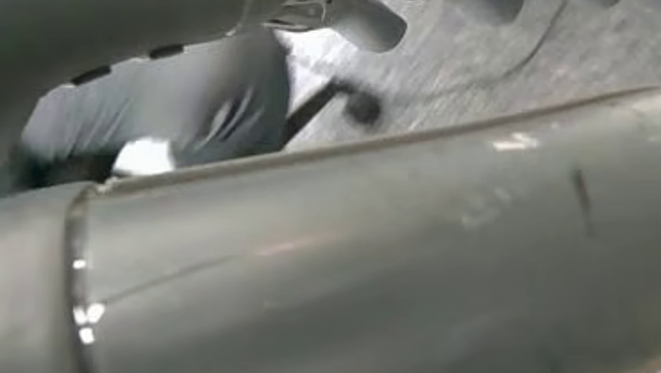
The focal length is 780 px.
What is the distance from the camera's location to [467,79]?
3.573 feet

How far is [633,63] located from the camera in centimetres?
84.1

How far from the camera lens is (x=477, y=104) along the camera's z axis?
3.444 feet

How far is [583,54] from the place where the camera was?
913 mm
